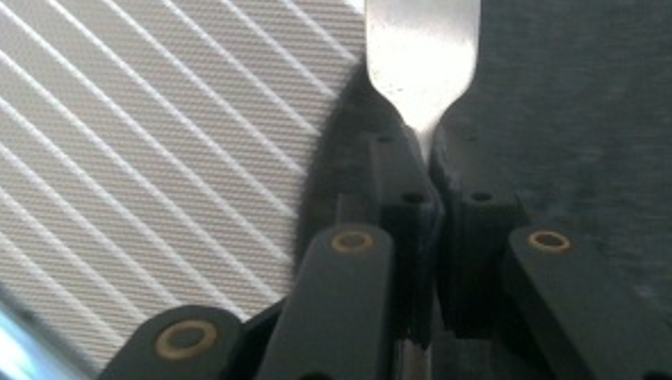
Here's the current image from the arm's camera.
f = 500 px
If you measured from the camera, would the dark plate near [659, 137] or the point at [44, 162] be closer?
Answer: the dark plate near [659, 137]
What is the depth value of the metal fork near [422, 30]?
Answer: ~11.3 cm
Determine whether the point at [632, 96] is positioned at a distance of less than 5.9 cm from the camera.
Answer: no
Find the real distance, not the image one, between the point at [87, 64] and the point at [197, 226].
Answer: ~6.4 cm
